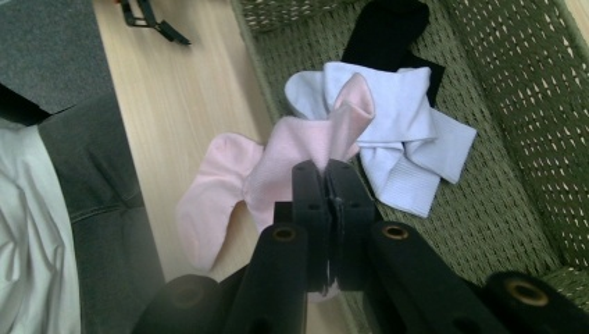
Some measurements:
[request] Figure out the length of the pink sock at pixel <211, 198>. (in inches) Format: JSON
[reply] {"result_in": 6}
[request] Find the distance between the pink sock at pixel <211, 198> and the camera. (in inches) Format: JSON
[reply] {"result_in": 14}
